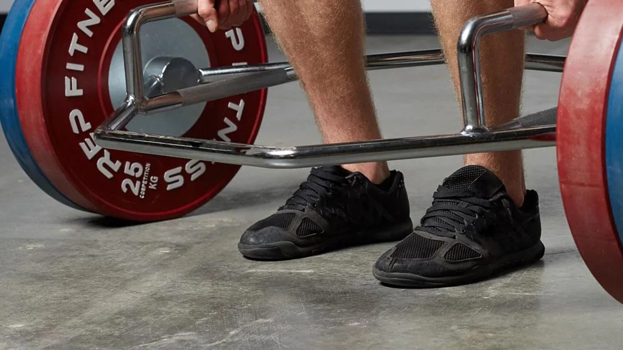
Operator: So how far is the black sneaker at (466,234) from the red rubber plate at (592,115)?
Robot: 44 cm
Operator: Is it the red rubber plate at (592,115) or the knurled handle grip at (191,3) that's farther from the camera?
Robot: the knurled handle grip
